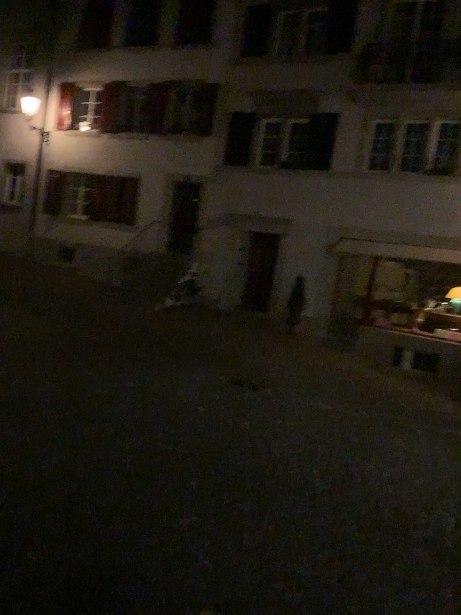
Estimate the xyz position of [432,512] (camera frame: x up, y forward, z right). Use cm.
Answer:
(-176, 428, 169)

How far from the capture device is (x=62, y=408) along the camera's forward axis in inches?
177

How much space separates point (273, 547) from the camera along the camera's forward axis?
3102 mm

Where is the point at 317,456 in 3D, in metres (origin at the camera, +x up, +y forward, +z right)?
(-1.50, 4.92, 0.84)

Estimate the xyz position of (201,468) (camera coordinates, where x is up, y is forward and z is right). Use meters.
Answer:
(-1.33, 4.05, -0.22)

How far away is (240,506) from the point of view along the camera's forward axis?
11.6ft

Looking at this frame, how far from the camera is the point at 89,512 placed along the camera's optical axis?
9.92 ft

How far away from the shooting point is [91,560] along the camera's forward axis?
8.42ft

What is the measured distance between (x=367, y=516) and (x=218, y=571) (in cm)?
157

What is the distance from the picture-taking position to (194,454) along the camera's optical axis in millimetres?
4289

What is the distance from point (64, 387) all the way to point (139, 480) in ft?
5.69

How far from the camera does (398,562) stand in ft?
10.7

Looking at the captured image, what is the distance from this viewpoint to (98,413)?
15.3 ft

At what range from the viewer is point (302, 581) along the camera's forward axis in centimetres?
284
